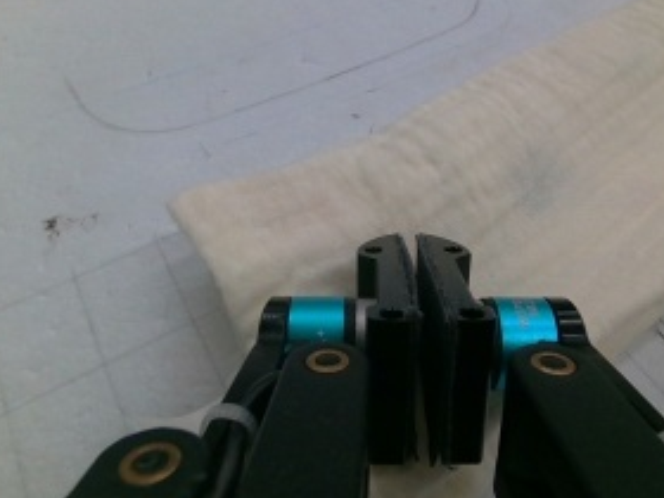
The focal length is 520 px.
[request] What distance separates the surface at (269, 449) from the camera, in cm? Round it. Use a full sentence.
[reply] The distance from the camera to the surface at (269, 449) is 6 centimeters.
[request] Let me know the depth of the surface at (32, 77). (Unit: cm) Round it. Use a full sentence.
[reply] Seen from the camera, the surface at (32, 77) lies at a depth of 16 centimeters.
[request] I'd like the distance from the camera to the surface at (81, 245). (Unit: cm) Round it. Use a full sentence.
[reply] The depth at the surface at (81, 245) is 13 centimeters.
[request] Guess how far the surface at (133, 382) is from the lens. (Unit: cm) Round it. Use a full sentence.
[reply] From the lens, the surface at (133, 382) is about 11 centimeters away.
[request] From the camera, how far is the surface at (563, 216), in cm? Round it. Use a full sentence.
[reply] The surface at (563, 216) lies at roughly 12 centimeters from the camera.
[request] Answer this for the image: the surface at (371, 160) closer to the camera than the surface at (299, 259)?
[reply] no
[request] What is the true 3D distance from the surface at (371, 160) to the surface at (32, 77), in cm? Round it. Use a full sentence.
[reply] The distance separating the surface at (371, 160) and the surface at (32, 77) is roughly 11 centimeters.
